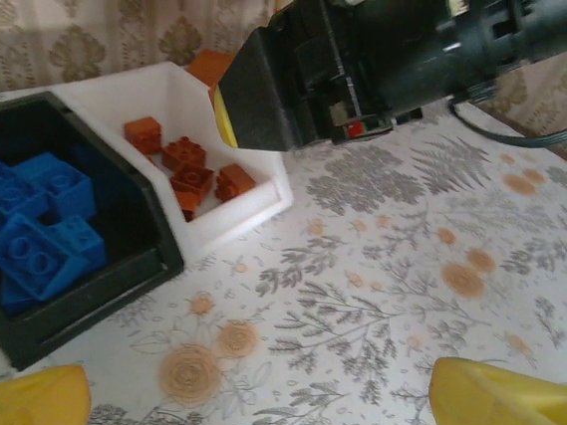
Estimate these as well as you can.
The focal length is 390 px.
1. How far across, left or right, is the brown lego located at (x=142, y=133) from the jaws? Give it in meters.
left: 0.107 meters
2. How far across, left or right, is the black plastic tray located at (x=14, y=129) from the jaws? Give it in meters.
left: 0.187 meters
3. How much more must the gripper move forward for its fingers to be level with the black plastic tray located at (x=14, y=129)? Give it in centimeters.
23.7 centimeters
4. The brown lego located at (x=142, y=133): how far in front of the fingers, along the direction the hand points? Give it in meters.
0.308 meters
